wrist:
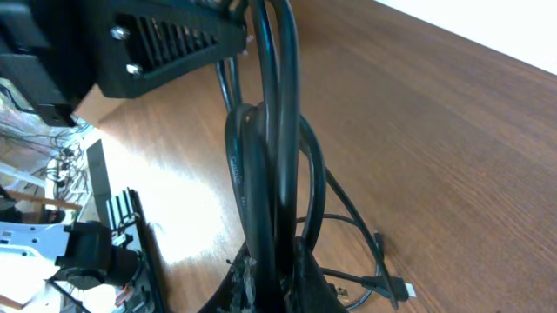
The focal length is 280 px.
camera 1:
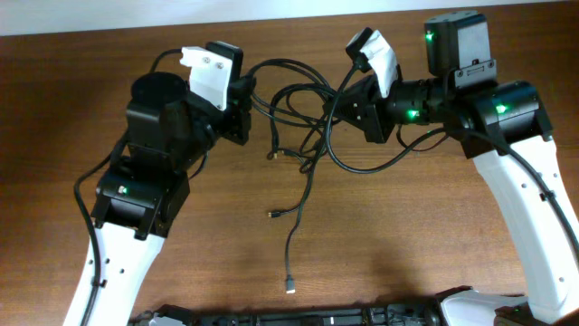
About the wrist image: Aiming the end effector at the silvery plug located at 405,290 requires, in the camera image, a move down.
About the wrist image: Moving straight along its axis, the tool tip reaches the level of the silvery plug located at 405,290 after 8 inches.
